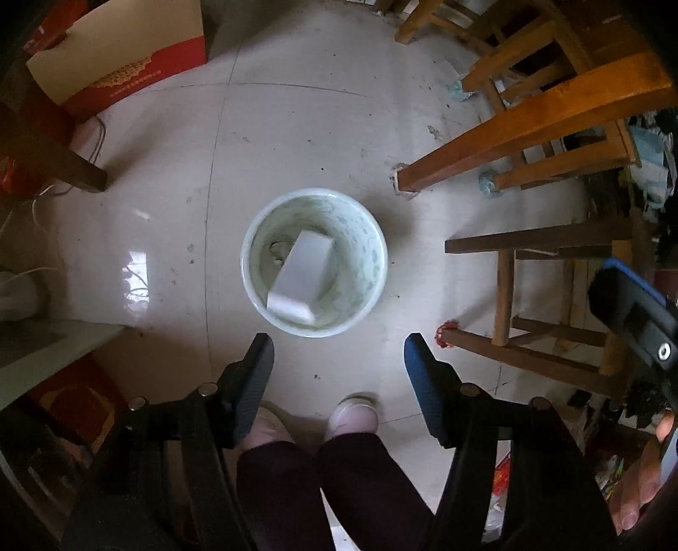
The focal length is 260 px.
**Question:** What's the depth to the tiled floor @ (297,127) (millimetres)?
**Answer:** 468 millimetres

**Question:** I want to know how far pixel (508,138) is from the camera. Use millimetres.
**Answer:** 243 millimetres

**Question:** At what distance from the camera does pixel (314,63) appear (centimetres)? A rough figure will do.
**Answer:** 47 centimetres

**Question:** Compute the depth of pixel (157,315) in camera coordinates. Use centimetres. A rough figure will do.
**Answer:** 40 centimetres

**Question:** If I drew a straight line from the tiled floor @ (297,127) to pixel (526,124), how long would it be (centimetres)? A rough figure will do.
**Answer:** 42 centimetres

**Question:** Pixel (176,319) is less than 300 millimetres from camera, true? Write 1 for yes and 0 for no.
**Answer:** 0

